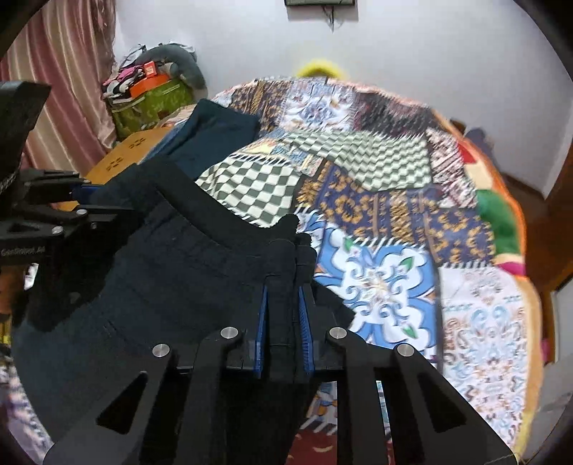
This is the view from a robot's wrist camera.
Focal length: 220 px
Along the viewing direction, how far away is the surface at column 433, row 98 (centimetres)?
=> 93.6
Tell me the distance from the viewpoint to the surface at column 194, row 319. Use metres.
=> 0.121
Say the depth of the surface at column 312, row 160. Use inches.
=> 12.2
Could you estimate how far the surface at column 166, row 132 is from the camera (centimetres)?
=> 68.2
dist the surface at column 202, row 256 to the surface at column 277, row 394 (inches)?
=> 4.1
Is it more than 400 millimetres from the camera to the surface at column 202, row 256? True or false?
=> False
